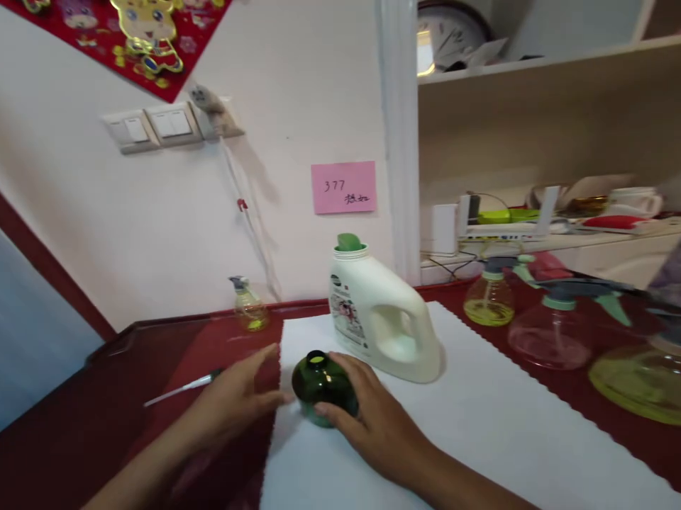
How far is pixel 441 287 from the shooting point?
0.632 m

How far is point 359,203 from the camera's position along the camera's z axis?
1.714 feet

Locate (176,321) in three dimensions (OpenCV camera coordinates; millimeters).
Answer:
(-461, 248, 561)

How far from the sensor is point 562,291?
36.3cm

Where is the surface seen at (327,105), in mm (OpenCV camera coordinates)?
(-28, -385, 434)

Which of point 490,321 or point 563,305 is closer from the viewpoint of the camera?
point 563,305

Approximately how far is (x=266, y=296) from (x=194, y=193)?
37.9 centimetres

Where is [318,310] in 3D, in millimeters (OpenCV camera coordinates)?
(-62, 200, 607)

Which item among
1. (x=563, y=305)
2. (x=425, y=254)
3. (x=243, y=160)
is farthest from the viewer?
(x=425, y=254)

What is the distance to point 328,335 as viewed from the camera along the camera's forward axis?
472 mm

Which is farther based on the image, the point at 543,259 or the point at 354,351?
the point at 543,259

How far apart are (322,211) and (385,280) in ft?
0.932

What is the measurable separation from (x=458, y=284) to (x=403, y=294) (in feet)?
1.267

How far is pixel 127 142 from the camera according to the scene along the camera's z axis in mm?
375

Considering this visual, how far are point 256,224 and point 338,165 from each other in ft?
0.816

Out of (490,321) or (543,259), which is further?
(543,259)

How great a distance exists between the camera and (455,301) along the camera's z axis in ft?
2.019

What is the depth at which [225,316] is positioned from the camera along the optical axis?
0.560 meters

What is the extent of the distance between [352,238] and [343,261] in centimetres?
5.0

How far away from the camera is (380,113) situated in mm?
456

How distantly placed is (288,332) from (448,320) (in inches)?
13.46

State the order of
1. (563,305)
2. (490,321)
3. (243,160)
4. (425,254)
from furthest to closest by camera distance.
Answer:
(425,254) > (490,321) > (243,160) > (563,305)

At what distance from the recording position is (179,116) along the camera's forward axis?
0.375 metres
